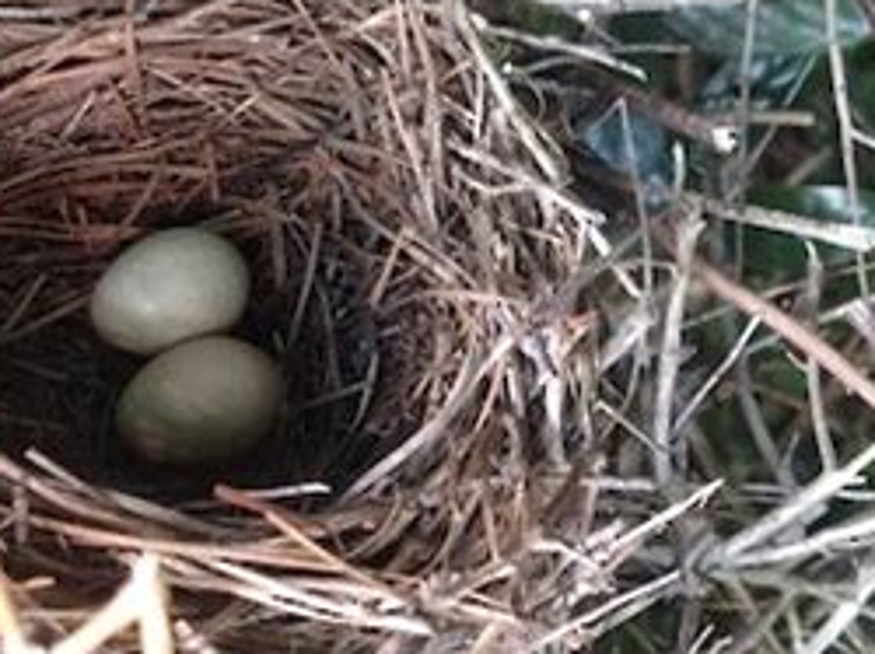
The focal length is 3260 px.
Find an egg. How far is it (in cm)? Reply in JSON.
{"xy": [201, 403], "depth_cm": 54.3}
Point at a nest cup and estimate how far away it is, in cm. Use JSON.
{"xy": [120, 148], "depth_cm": 55.1}
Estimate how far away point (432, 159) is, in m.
0.500
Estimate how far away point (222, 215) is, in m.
0.563
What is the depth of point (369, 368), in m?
0.542
